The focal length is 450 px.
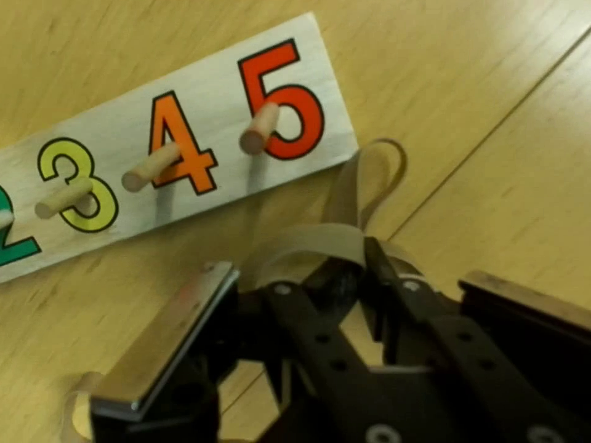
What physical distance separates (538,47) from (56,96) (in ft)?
0.60

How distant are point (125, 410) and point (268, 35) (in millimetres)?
130

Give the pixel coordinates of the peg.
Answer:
[260,132]

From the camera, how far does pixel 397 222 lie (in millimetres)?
188

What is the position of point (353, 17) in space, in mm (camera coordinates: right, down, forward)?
(21, -73, 163)

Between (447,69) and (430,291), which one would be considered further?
(447,69)

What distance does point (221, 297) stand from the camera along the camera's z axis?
12.5 cm

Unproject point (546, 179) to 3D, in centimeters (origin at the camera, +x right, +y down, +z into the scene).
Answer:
(9.6, -1.6, 17.7)

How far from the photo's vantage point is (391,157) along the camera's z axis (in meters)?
0.18

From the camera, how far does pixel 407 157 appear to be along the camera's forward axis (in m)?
0.18

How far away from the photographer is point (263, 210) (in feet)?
0.62

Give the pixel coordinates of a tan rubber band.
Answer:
(309, 237)

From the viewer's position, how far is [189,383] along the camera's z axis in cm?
9.3

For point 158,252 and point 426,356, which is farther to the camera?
point 158,252

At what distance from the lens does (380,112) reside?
17.4cm

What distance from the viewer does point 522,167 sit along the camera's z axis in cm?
17.6

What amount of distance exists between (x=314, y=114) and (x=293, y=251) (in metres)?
0.05

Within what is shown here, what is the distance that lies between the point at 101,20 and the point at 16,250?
10.5 cm

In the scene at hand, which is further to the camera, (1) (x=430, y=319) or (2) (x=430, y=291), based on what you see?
(2) (x=430, y=291)

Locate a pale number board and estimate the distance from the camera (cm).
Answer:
(222,125), 17.0 cm
